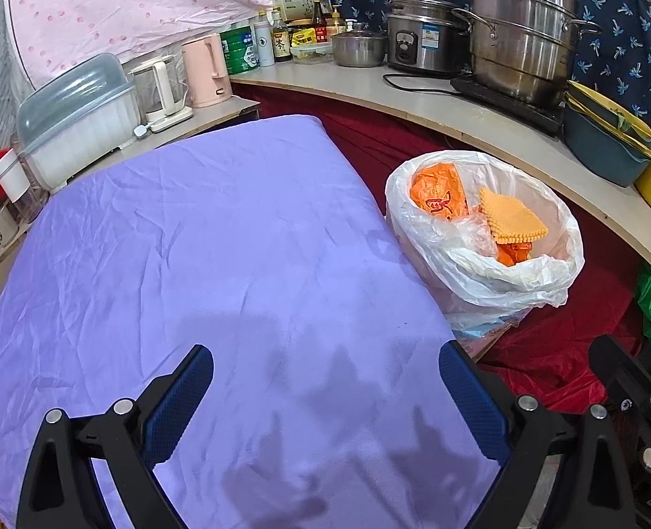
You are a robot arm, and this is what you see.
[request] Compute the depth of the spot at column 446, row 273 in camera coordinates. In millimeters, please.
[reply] 251
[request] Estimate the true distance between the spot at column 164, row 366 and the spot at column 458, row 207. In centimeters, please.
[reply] 35.5
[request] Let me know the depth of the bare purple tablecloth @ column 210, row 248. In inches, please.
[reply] 12.1
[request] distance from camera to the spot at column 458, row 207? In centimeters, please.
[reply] 31.5
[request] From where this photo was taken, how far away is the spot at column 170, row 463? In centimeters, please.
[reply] 15.9
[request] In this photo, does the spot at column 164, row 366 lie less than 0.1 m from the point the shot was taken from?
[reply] No.
